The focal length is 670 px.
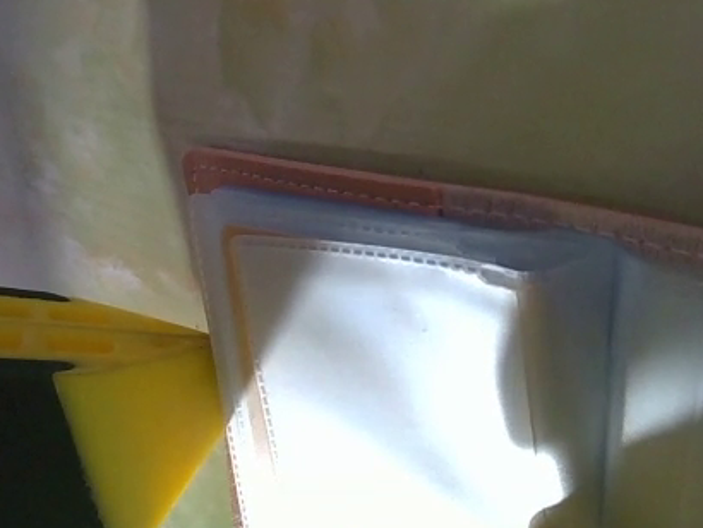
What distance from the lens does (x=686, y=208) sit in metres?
0.070

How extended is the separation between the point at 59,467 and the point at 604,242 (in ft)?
0.277

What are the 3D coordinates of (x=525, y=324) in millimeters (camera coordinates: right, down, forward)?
(20, 7, 76)

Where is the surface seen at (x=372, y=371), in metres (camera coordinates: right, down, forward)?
(0.003, 0.016, 0.098)

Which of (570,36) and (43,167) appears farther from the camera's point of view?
(43,167)

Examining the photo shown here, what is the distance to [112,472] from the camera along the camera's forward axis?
0.108m

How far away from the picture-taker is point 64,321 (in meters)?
0.130

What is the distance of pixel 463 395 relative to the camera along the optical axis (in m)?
0.086

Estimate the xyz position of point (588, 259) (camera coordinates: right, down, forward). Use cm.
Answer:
(2.7, -0.1, 7.2)

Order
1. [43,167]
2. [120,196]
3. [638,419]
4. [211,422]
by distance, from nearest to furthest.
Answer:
1. [638,419]
2. [211,422]
3. [120,196]
4. [43,167]

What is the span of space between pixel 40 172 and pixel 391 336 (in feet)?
0.399

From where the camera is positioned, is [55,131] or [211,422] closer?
[211,422]

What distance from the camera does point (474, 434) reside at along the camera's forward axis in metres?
0.087

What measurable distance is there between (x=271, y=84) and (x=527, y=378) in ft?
0.204

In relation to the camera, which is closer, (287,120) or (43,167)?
(287,120)

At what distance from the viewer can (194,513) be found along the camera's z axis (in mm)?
182

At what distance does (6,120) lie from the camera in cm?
18.0

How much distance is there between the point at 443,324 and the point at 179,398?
0.184ft

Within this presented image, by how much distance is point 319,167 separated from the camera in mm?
107

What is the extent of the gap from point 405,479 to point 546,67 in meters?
0.062

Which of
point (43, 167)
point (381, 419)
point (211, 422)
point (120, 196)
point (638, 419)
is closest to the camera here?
point (638, 419)

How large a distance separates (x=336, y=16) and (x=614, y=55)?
41 mm

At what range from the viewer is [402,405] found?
0.313ft
